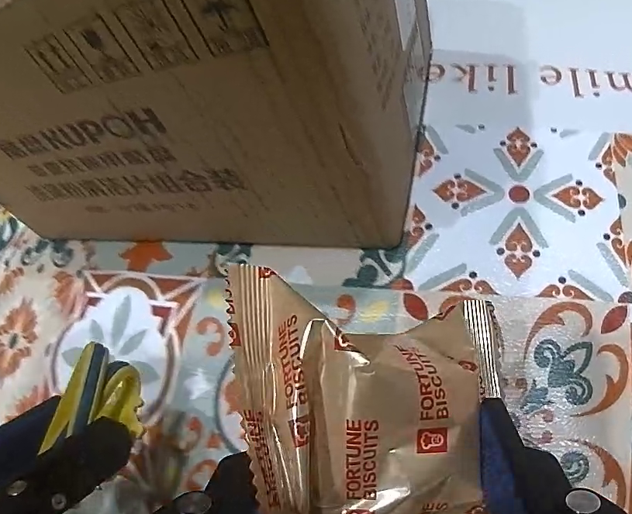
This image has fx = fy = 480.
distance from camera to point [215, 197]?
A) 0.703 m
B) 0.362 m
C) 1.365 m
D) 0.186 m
D

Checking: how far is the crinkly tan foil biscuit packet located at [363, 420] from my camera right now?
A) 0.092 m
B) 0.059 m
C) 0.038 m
A

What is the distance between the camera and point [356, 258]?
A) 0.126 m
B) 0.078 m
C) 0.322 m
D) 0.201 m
D

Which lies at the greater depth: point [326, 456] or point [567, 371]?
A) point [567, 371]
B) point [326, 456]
A

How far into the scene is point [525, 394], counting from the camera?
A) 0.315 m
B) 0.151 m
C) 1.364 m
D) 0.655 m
B

